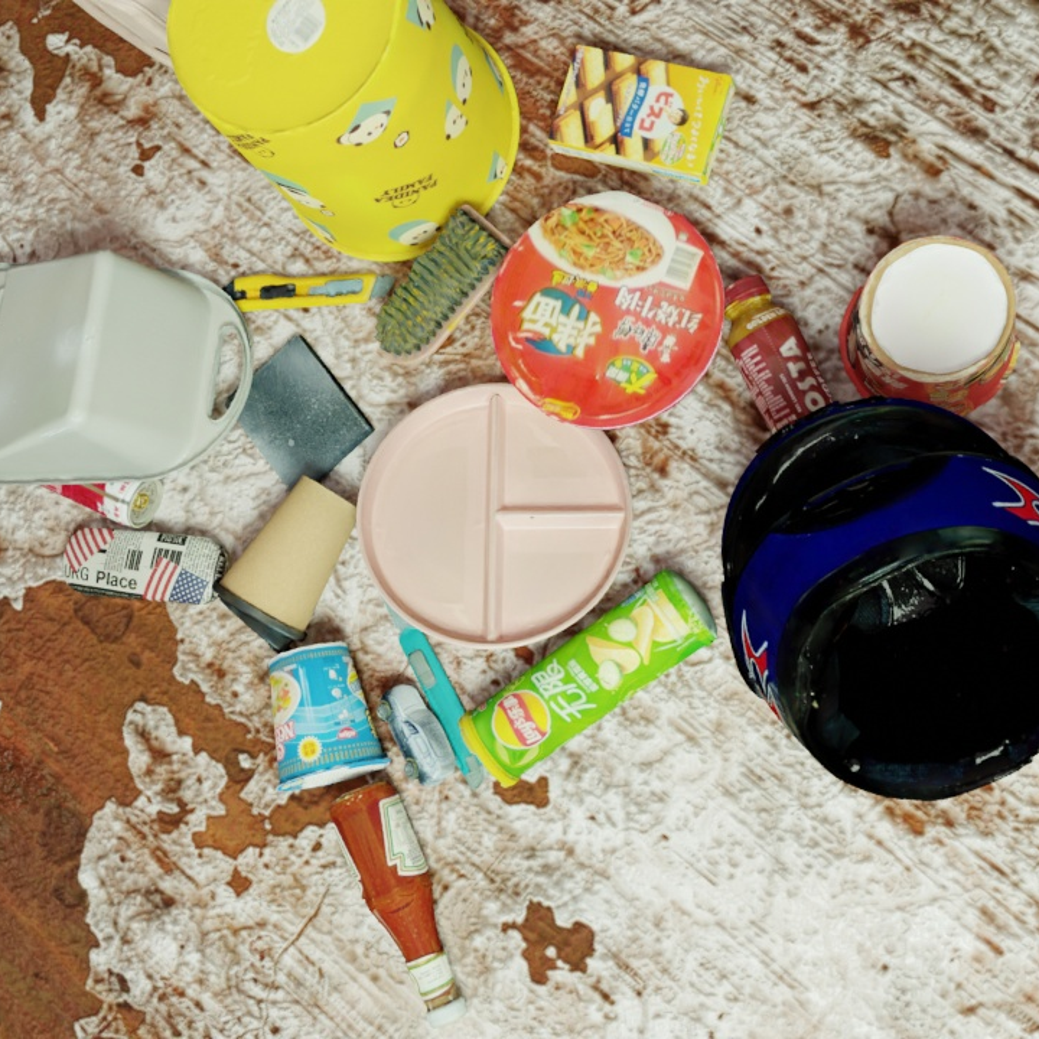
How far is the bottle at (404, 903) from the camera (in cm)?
111.2
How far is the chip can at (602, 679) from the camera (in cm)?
107.6
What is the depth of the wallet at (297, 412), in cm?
118.8
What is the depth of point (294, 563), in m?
1.10
